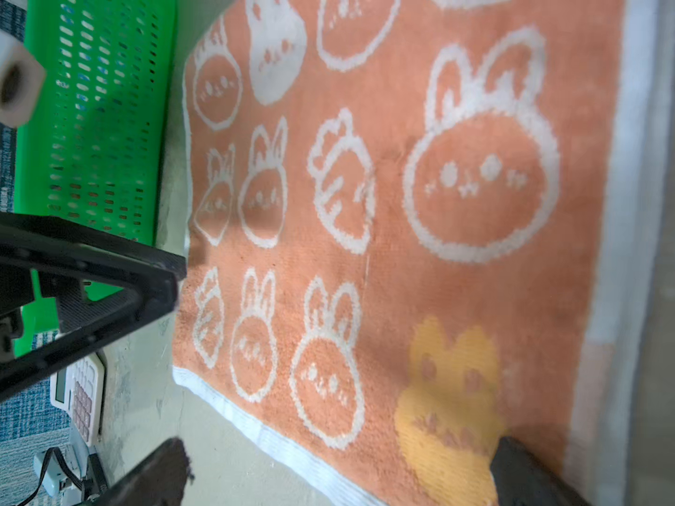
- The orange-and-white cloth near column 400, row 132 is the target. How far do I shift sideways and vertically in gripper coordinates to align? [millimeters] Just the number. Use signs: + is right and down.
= +26, -79
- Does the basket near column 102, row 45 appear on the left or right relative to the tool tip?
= left
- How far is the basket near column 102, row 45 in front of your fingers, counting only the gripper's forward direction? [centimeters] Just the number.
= 25.1
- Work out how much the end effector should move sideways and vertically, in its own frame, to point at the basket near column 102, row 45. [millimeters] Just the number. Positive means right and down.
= -190, -130
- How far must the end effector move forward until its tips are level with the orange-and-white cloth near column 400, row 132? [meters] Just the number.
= 0.075
